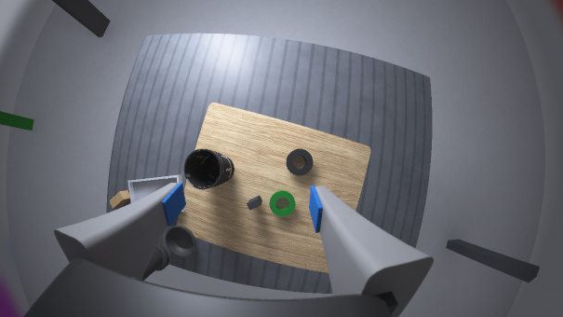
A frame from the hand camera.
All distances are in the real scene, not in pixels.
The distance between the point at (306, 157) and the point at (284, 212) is 140 mm.
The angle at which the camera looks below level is 87°.
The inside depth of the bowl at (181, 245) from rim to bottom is 26 mm.
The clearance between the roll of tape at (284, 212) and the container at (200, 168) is 106 mm.
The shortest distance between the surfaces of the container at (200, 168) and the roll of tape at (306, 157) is 126 mm.
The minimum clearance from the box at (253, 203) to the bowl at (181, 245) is 170 mm.
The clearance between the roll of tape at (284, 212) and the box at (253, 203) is 18 mm.
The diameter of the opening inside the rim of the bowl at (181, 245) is 79 mm.
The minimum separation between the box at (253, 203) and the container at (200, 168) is 67 mm.
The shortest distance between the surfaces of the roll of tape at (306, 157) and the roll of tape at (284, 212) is 44 mm.
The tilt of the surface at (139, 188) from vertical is 89°.
